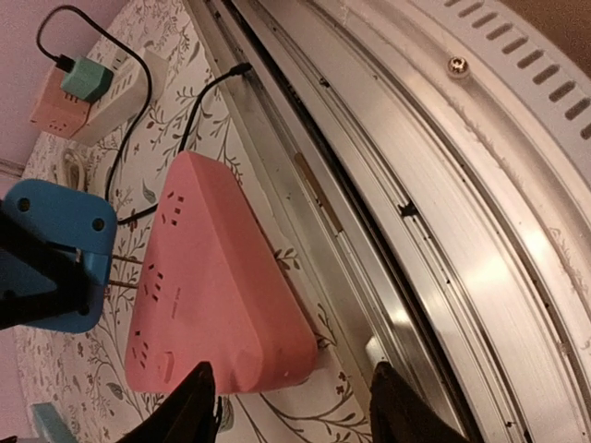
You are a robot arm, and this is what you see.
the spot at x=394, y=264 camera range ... 0.14 meters.
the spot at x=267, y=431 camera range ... 0.14 meters.
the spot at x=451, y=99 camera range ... 0.13 meters.
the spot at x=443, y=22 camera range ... 0.13 meters.
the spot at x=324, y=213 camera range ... 0.16 meters.
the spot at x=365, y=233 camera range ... 0.15 meters.
